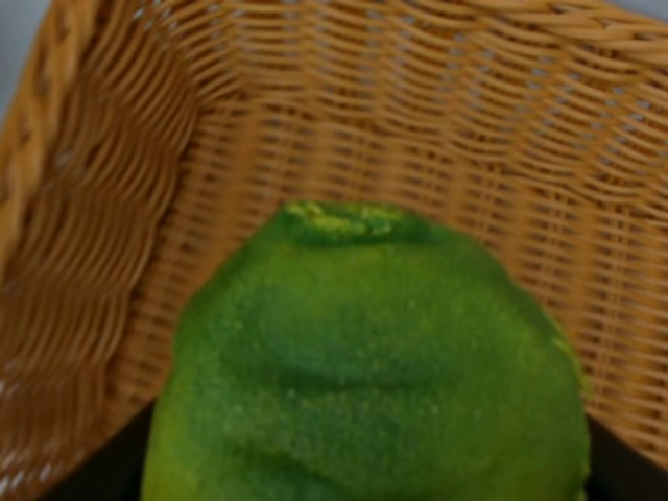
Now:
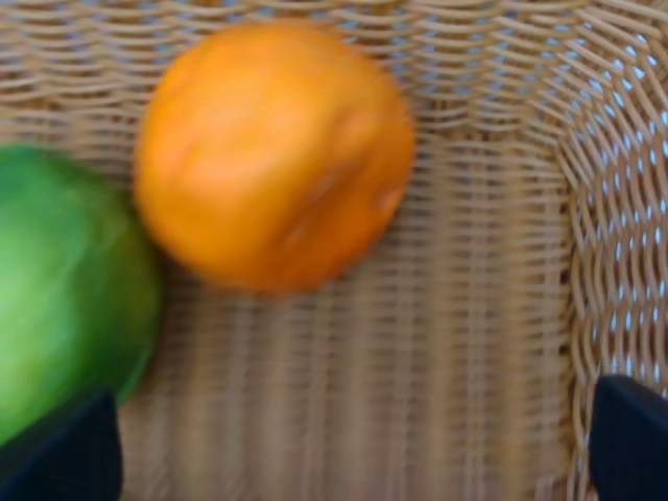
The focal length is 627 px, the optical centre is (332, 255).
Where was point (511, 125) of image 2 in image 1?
out of view
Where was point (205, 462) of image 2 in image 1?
out of view
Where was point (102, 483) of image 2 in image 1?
on the gripper
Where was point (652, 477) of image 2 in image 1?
on the gripper
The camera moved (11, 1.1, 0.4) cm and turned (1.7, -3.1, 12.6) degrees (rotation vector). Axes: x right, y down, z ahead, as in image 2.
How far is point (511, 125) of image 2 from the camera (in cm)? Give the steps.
Same point in image 1: out of view, so can't triangulate
Estimated depth ≈ 21.3 cm
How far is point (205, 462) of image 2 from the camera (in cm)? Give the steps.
Same point in image 1: out of view, so can't triangulate
Estimated depth ≈ 19.8 cm
